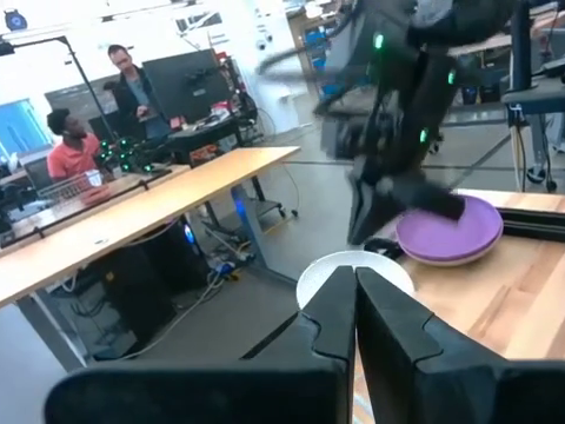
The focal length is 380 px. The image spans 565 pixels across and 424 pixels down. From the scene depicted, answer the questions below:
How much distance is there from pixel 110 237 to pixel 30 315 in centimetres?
52.5

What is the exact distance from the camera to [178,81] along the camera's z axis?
9.417 feet

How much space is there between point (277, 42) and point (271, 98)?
0.799 meters

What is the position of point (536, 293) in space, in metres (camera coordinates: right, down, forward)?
(0.385, 0.124, 0.539)

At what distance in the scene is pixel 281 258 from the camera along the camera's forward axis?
277.3 centimetres

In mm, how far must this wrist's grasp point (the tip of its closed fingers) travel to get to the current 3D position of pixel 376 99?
279

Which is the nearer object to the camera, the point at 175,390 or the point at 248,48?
the point at 175,390

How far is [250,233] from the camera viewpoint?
2531 mm

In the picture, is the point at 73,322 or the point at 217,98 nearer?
the point at 73,322

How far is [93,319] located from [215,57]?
202.4cm

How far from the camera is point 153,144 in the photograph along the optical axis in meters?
2.988

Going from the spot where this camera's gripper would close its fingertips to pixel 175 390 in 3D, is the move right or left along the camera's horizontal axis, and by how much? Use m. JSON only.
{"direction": "left", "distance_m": 0.031}

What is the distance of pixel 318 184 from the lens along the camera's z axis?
3.909 m

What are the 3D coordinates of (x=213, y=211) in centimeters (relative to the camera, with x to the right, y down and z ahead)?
(-59.7, -0.5, 343.7)

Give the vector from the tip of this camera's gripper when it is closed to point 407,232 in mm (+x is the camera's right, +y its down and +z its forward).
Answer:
(228, 21, 627)

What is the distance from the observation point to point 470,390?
41 millimetres

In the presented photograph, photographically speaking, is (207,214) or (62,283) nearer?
(62,283)

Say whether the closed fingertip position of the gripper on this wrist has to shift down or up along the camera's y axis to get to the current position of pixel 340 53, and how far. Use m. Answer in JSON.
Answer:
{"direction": "up", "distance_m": 0.165}

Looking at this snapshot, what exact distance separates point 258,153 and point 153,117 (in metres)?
1.154

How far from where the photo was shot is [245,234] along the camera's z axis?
304.8 centimetres

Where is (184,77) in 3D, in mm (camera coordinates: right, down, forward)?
(-716, -993, 2891)

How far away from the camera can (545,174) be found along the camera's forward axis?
2174 mm

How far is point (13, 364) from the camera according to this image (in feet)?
8.819

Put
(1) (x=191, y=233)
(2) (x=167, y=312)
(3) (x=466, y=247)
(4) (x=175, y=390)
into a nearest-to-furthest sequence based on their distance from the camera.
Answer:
1. (4) (x=175, y=390)
2. (3) (x=466, y=247)
3. (2) (x=167, y=312)
4. (1) (x=191, y=233)

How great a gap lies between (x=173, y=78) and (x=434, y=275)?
104.73 inches

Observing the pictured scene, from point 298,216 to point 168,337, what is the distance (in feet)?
4.872

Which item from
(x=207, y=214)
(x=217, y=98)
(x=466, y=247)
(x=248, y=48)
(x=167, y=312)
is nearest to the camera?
(x=466, y=247)
